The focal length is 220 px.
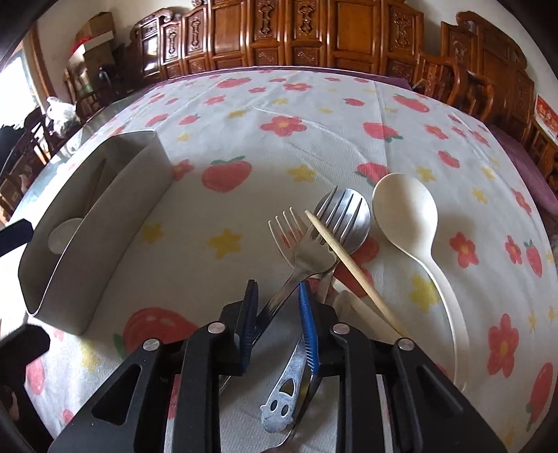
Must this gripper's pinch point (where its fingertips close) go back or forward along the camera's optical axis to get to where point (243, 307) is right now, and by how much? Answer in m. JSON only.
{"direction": "back", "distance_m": 0.038}

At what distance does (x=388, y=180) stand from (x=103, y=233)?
0.225m

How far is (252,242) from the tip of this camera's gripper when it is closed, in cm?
4.4

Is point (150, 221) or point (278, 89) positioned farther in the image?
point (278, 89)

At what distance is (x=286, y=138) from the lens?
0.226 metres

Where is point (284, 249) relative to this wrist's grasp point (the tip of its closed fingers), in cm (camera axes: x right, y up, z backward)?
(0.4, 2.7, -1.6)

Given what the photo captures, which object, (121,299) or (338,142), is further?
(338,142)

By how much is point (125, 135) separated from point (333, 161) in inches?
9.42

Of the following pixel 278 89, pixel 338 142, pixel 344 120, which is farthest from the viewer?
pixel 278 89

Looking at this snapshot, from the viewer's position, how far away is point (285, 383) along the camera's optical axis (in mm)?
97

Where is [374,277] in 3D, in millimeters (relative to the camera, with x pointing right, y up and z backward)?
(64, -28, -130)

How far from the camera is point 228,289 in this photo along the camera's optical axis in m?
0.134

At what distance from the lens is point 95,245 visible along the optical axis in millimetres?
122

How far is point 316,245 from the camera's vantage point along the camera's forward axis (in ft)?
0.456

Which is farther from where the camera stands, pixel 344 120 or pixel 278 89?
pixel 278 89

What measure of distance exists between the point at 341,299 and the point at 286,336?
1.56 inches

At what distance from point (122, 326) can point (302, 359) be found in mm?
132

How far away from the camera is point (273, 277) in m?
0.137

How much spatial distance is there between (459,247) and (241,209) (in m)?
0.190

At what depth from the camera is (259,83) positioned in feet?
1.196

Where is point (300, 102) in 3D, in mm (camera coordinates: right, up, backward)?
(35, 204, -286)

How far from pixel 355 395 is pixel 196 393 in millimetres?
45

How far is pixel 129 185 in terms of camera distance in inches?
5.71

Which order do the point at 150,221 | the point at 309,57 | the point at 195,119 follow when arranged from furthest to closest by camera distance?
the point at 309,57 > the point at 195,119 > the point at 150,221

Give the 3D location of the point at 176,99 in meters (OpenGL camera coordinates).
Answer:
(-0.227, 0.306, -0.375)

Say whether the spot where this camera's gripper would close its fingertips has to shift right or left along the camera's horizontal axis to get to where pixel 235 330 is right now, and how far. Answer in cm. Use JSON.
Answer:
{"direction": "left", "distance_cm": 1.8}

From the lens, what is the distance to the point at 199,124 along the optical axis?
0.889 feet
